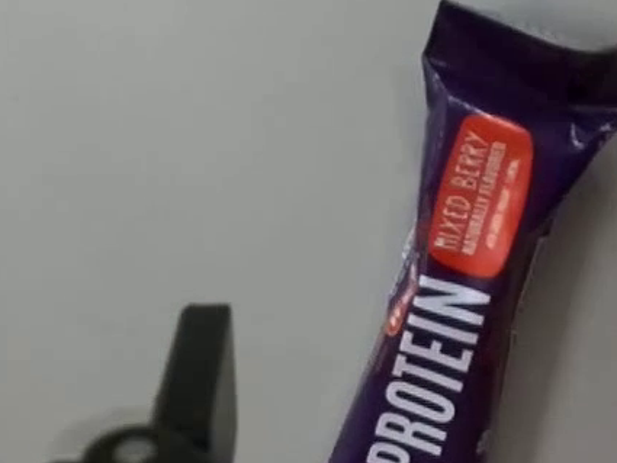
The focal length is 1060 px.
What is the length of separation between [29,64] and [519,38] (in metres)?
0.118

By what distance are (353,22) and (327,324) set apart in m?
0.078

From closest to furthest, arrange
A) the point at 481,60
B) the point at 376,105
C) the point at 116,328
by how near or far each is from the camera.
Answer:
the point at 481,60 < the point at 376,105 < the point at 116,328

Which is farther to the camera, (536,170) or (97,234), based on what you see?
(97,234)

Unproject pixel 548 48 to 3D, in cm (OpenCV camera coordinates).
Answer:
(5.1, -3.9, 22.6)

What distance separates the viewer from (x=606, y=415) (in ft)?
0.910

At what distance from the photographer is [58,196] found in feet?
0.885

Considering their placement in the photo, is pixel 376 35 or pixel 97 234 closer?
pixel 376 35

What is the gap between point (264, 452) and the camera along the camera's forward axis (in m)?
0.290

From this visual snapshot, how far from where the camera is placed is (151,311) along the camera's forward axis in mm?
278

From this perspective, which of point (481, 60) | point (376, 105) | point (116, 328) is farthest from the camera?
point (116, 328)

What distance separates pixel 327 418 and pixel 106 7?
0.121 meters

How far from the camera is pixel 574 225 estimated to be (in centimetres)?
26.1

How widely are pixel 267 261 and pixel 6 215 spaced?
68mm

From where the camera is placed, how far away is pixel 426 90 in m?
0.253

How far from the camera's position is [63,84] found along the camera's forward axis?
0.854 ft

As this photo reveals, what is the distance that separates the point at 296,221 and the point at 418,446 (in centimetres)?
6.4

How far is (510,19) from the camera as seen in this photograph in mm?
246

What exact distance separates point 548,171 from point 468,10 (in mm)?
40

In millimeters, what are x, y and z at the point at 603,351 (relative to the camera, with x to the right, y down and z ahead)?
(76, 31, 271)

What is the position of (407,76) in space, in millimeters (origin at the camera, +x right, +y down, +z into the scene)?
(24, -37, 252)

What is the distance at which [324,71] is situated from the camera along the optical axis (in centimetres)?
25.3

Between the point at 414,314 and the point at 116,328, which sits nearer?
the point at 414,314
